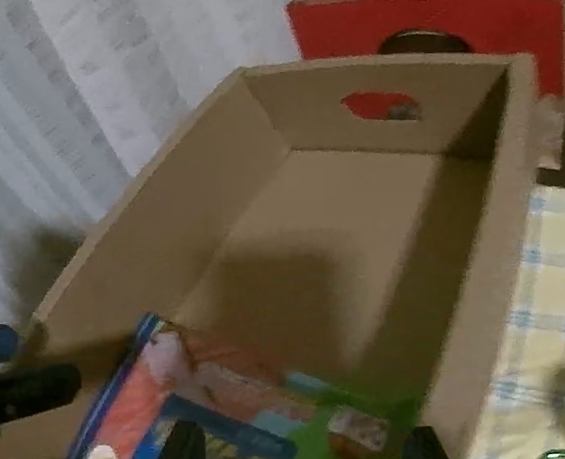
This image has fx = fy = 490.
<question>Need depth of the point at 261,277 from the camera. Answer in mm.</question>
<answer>About 336 mm.</answer>
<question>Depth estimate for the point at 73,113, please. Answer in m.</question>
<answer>It's about 0.363 m away.</answer>
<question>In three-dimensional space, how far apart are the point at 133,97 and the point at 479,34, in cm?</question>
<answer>Around 36.6 cm, point to point.</answer>
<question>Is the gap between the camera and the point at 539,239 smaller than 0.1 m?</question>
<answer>no</answer>
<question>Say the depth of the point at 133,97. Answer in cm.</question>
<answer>Estimated at 35.1 cm.</answer>
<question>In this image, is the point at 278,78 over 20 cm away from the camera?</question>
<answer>yes</answer>
